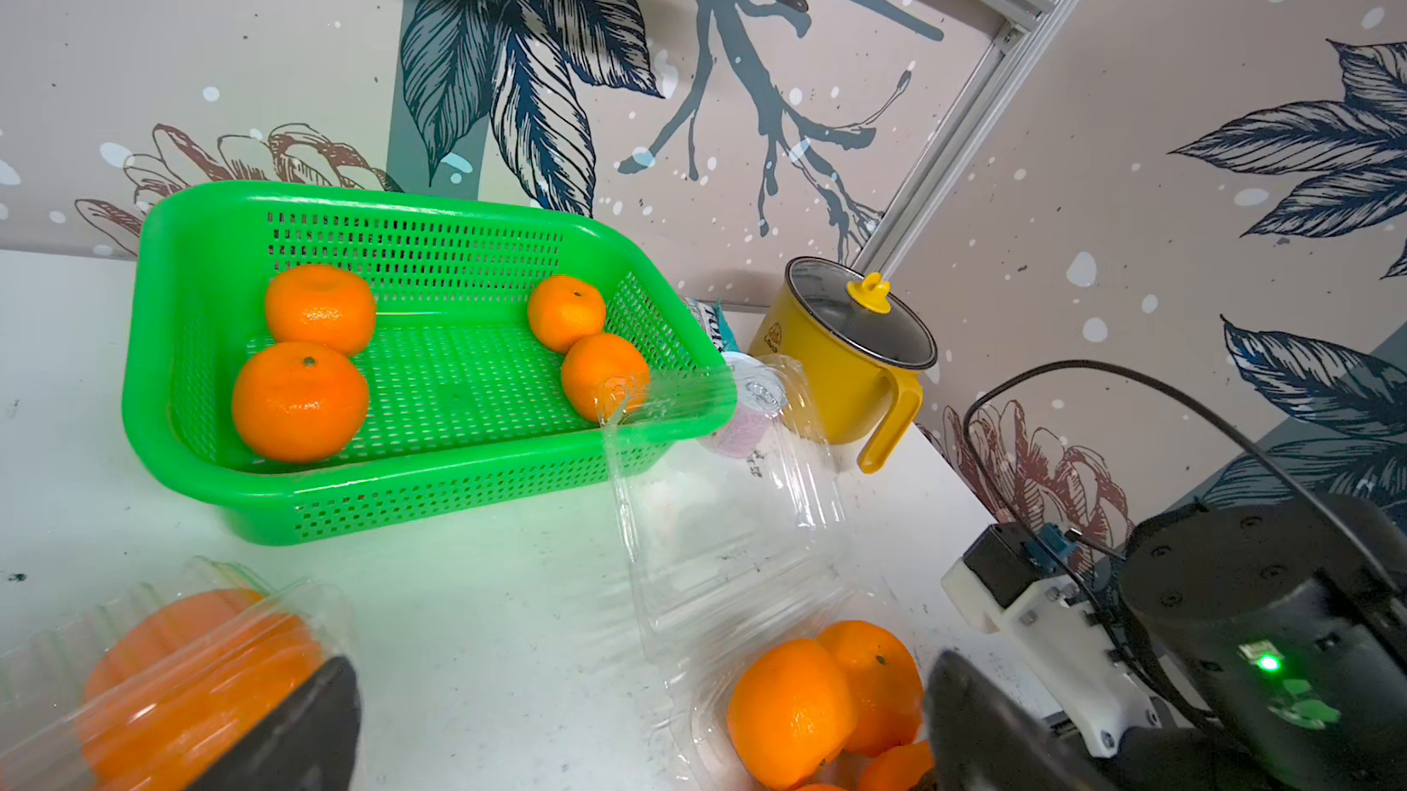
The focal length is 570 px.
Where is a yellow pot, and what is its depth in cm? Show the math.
Pixel: (837, 323)
Opposite edges: (784, 280), (912, 422)
Size in the image = √((912 − 784)² + (422 − 280)²) = 191 px
True size ≈ 17.3 cm
Distance = focal length × true size ÷ size in the image = 570 × 17.3 ÷ 191 = 51.6 cm
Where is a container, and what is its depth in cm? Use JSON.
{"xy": [746, 575], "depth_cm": 44.9}
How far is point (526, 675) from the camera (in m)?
0.337
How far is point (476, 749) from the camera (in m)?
0.301
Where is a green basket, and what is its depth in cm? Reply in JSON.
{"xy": [445, 288], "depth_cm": 52.4}
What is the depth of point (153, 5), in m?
0.399
